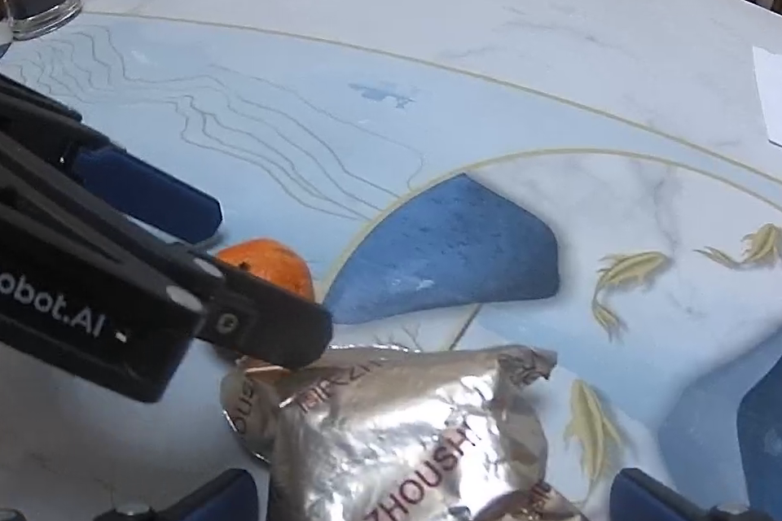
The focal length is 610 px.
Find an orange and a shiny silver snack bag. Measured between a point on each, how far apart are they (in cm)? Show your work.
Orange: at (278, 262), depth ~ 17.7 cm
Shiny silver snack bag: at (414, 516), depth ~ 12.7 cm
Offset across the image ~ 7.4 cm
Depth offset = 17.7 - 12.7 = 5.0 cm
Total distance = sqrt(offset across the image**2 + depth offset**2) = sqrt(7.4**2 + 5.0**2) = 8.9 cm
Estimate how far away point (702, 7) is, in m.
0.411
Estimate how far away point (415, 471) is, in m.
0.131
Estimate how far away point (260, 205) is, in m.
0.233
